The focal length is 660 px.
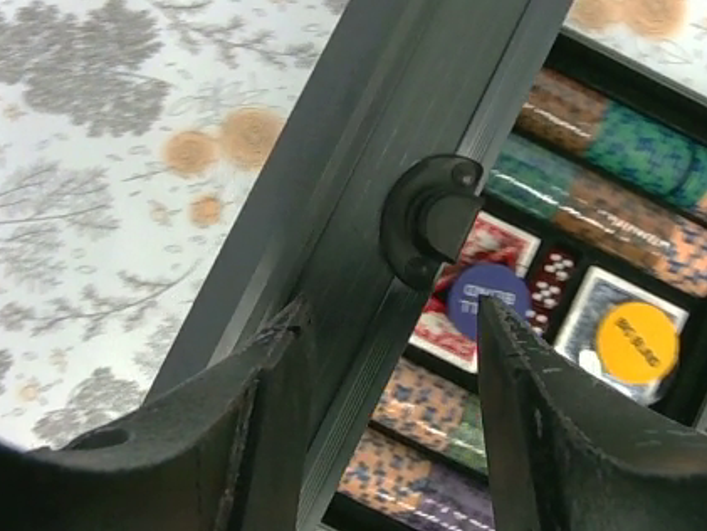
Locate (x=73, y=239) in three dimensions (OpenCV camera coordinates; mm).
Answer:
(-176, -17, 428)

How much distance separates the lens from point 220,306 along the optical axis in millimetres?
154

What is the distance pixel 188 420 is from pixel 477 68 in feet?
0.325

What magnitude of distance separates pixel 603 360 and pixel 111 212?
0.315m

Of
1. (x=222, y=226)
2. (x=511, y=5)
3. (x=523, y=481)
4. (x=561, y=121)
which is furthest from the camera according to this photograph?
(x=222, y=226)

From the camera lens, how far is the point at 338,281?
5.89 inches

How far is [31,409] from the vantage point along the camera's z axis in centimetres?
42.8

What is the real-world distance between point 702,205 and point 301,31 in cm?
27.3

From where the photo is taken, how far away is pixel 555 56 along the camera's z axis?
15.01 inches

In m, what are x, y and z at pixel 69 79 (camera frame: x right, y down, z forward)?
(-0.181, -0.119, 0.428)

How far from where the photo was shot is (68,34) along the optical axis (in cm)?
42.8

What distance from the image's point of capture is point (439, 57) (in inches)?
5.70

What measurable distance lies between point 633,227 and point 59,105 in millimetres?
364

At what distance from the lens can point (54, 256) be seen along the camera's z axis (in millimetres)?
428

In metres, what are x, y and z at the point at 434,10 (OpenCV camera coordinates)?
(0.018, -0.058, 0.145)

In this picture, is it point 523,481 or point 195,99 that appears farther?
point 195,99

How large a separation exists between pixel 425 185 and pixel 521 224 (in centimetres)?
26.8

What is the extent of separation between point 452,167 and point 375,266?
0.028 metres

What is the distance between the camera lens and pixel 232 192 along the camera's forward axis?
1.392 feet

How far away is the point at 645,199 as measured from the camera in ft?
1.267

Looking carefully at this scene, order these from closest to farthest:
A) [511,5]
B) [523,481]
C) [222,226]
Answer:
[523,481]
[511,5]
[222,226]

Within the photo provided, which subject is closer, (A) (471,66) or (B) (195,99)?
(A) (471,66)

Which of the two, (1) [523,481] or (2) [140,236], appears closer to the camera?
(1) [523,481]
